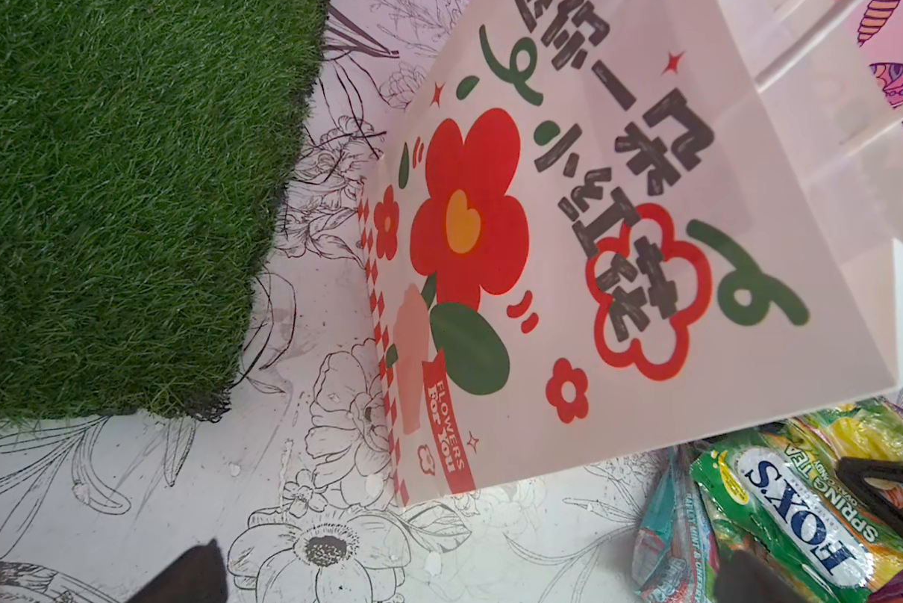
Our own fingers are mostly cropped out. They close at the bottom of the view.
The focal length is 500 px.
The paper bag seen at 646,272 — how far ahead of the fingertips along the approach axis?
about 80 millimeters
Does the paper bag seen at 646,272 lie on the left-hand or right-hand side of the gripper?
right
